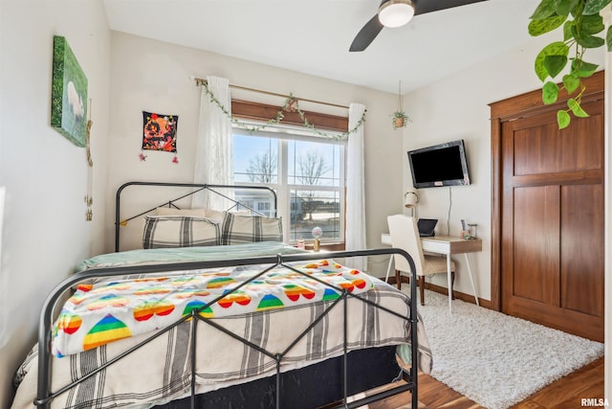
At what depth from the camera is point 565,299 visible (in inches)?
104

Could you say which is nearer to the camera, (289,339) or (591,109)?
(289,339)

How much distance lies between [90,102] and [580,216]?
12.4 feet

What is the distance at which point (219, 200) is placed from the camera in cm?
311

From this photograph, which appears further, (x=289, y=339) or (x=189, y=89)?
(x=189, y=89)

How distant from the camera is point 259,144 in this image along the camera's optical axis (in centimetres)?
354

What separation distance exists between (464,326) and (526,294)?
0.74m

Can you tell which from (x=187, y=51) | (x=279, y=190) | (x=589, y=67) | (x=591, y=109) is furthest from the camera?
(x=279, y=190)

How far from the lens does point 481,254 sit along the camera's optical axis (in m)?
3.34

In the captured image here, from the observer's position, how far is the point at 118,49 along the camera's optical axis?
9.24 feet

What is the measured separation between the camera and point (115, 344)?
94 cm

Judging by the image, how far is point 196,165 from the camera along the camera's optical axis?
3041 millimetres

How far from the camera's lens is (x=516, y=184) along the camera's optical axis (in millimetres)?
3014

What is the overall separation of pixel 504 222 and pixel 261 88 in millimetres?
2848

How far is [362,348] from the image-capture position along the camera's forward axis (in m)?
1.34

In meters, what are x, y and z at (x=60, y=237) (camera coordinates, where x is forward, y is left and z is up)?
(1.52, 1.18, -0.16)

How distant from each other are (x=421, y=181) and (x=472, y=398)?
268 centimetres

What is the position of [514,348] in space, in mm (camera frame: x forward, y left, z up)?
(2328, -1541, -1058)

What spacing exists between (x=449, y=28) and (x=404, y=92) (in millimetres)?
1508

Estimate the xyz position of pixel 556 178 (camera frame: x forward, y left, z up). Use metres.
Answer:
(2.72, -2.16, 0.22)

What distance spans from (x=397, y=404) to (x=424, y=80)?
3.48m

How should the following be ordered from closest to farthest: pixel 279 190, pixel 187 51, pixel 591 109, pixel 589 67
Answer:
pixel 589 67 < pixel 591 109 < pixel 187 51 < pixel 279 190

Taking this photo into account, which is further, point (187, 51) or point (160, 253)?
point (187, 51)
